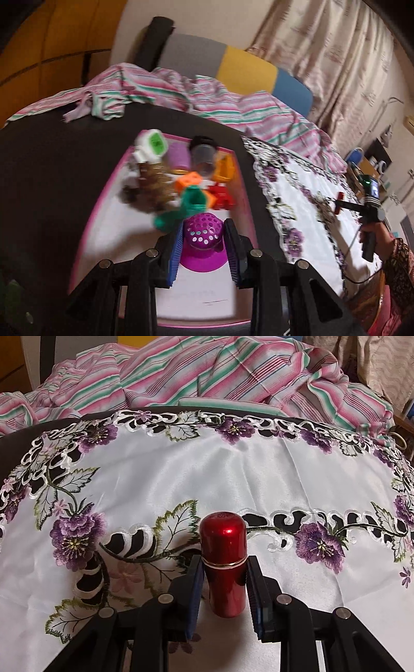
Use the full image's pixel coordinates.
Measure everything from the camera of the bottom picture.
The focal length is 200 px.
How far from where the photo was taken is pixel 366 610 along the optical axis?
0.392ft

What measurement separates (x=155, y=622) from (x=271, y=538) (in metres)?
0.13

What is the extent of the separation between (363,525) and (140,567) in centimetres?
24.2

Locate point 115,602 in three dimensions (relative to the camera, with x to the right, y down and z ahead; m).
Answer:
(-0.071, 0.073, 0.125)

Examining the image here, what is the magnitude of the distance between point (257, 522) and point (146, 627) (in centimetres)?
13.7

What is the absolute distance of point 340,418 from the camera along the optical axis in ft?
1.10

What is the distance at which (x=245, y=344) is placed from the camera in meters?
0.34

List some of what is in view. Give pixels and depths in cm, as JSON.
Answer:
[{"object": "embroidered white cloth", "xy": [225, 483], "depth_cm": 20.1}, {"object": "striped pink-green fabric", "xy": [209, 364], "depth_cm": 39.8}, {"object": "upright red metal cylinder", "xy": [223, 558], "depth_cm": 10.2}]

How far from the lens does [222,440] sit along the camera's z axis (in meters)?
0.24

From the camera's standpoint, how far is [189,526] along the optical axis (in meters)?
0.17

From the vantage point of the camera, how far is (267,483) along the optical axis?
0.20 metres

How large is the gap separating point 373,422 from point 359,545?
14.64 inches

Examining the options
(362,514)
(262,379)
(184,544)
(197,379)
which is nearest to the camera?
(184,544)

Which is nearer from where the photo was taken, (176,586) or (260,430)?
(176,586)

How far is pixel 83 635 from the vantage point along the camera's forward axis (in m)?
0.05

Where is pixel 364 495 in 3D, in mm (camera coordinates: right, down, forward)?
(215, -14, 209)

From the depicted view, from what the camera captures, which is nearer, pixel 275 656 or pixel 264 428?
pixel 275 656

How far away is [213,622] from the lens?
12.3 centimetres
